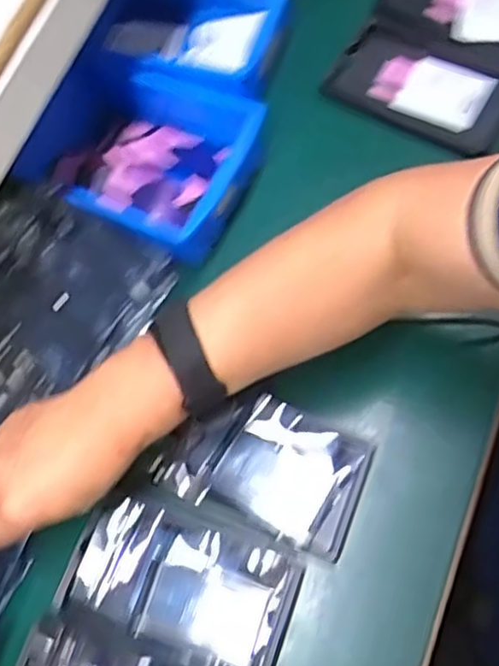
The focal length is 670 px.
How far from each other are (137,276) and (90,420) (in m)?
0.154

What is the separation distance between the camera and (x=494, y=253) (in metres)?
0.334

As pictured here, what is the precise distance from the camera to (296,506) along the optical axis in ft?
1.595

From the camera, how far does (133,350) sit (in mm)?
406

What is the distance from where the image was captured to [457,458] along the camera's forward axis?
0.500m

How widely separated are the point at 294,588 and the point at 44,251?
0.324 metres

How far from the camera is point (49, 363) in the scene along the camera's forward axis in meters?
0.522

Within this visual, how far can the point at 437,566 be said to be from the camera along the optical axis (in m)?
0.499

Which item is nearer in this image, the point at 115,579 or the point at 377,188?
the point at 377,188

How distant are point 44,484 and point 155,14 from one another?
18.83 inches

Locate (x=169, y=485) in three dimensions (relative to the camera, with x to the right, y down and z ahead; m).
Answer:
(-0.059, 0.113, 0.498)

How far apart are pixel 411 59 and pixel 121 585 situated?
1.668ft

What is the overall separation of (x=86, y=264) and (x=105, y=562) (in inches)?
8.89

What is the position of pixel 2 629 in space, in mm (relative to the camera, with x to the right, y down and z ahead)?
(-175, 210, 476)

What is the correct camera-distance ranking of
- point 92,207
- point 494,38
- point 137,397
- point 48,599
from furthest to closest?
point 494,38, point 92,207, point 48,599, point 137,397

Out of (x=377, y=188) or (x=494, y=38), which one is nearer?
(x=377, y=188)

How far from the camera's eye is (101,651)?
0.470 metres

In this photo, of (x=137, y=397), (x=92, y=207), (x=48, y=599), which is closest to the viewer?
(x=137, y=397)

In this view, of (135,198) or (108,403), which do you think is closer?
(108,403)

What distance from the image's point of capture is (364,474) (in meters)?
0.486

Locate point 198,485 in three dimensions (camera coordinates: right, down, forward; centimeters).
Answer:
(-3.8, 11.3, 49.6)

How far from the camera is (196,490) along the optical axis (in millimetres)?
496

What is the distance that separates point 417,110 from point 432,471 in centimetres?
31.8
